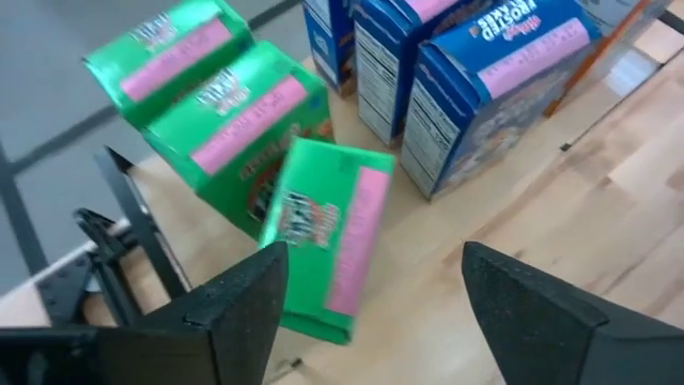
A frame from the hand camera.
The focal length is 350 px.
[request] What's the depth of the spot at 576,91 in this frame in inches? Just the number.
[reply] 10.1
[request] In this image, is the spot at 241,354 over 4in away from the camera?
[reply] Nope
[request] Next: the spot at 494,211 or the spot at 238,165, which is closer to the camera?
[reply] spot at 238,165
[request] How do the spot at 524,18 and the spot at 455,162 compare, which is closer to the camera?
[reply] spot at 524,18
[request] Estimate depth: the spot at 373,72. Measure in inches. Just the number.
[reply] 8.2
[request] Straight-line distance, the spot at 576,91 to the spot at 455,162 in inches? Just the number.
[reply] 5.6
